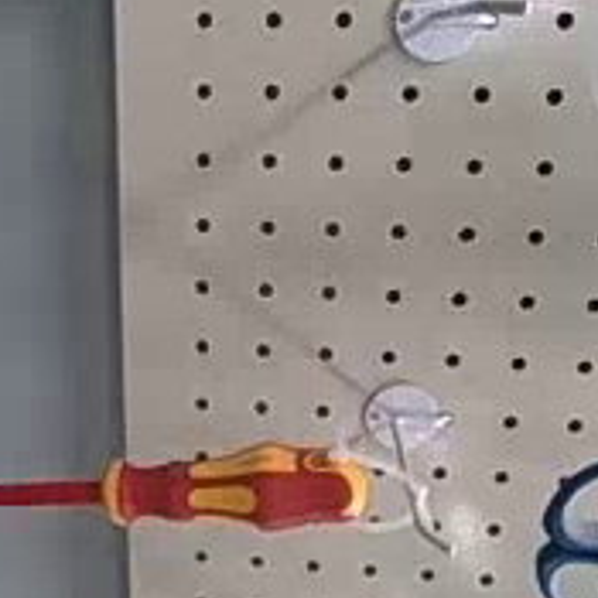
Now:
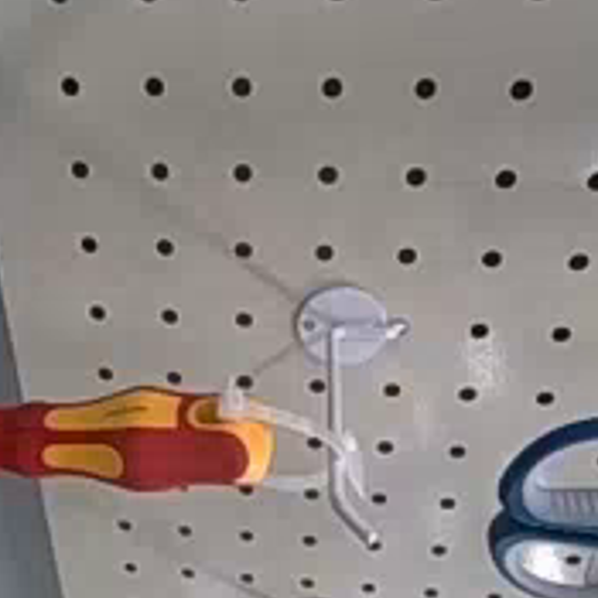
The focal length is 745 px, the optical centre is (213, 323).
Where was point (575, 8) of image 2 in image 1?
[573, 183]
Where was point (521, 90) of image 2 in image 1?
[535, 237]
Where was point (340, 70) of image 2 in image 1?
[404, 219]
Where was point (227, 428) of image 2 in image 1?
[336, 470]
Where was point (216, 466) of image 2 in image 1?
[328, 501]
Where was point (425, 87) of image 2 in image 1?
[467, 233]
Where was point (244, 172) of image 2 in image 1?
[330, 292]
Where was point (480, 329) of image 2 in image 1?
[511, 421]
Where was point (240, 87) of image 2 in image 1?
[331, 229]
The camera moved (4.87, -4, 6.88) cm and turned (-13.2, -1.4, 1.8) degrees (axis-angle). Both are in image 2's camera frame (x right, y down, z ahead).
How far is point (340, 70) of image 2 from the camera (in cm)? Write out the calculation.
Same point in image 1: (404, 219)
Lens distortion: small
Corrected for the turn = (404, 219) rotated by (13.2, 1.4, -1.8) degrees = (430, 27)
Shift in x = 430 - 340 = 90 px
Pixels from centre = 430 - 213 = 217 px
Depth = (focal length * move right - pixels from centre * move ahead) / shift = (745 * 4.87 - 217 * 6.88) / 90 = (3628.15 - 1492.96) / 90 = 2135.19 / 90 = 23.7 cm
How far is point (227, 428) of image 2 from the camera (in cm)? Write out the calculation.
Same point in image 1: (336, 470)
Lens distortion: small
Corrected for the turn = (336, 470) rotated by (13.2, 1.4, -1.8) degrees = (354, 293)
Shift in y = 293 - 428 = -135 px
Pixels from centre = 293 - 323 = -30 px
Depth = (focal length * move down - pixels from centre * move ahead) / shift = (745 * (-4) - (-30) * 6.88) / (-135) = (-2980 - (-206.4)) / (-135) = -2773.6 / (-135) = 20.5 cm
